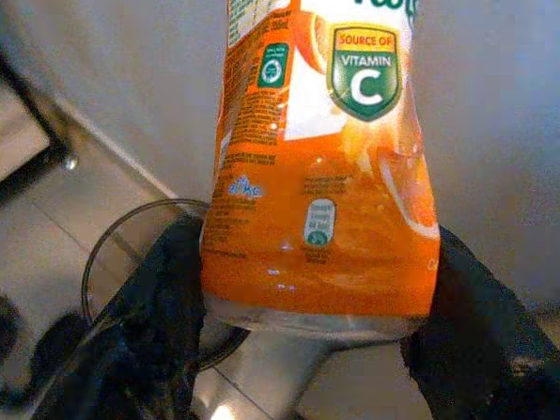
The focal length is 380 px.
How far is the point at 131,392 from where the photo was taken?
2.35 inches

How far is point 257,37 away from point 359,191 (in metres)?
0.040

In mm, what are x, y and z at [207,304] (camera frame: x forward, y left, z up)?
(77, 15, -19)

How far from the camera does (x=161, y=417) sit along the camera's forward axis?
0.066 m

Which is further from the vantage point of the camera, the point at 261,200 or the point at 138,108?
the point at 138,108

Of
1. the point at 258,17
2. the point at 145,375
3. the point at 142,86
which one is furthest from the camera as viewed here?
the point at 142,86

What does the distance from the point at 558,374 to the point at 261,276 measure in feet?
0.154

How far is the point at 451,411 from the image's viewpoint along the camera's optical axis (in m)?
0.069

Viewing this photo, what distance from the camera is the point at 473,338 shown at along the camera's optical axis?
65 mm

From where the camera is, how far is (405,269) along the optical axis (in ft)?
0.226

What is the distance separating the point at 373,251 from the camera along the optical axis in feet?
0.222

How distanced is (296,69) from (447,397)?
6.6 cm

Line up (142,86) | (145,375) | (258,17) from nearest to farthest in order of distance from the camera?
(145,375), (258,17), (142,86)

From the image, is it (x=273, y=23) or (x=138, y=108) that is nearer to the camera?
(x=273, y=23)

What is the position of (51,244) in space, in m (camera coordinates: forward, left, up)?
(0.748, 0.450, -0.069)

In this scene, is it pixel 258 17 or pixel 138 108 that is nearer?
pixel 258 17

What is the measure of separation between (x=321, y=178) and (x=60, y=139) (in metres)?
0.896

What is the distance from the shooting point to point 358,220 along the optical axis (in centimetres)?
6.8

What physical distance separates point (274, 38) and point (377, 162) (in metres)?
0.032

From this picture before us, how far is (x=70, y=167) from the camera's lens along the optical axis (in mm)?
821

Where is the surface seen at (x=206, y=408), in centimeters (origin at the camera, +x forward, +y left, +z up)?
(72.9, 14.0, -37.7)

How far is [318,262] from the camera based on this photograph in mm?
67
